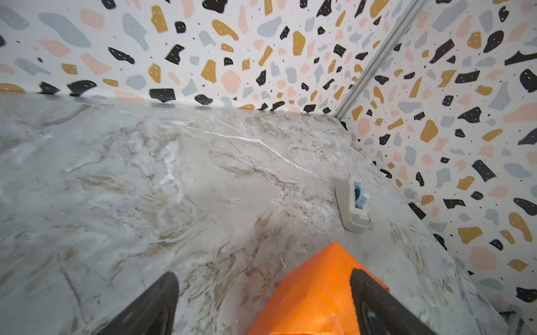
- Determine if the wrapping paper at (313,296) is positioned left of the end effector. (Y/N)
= N
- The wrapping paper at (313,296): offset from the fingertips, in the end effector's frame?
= 0.046 m to the right, 0.088 m down, 0.047 m forward
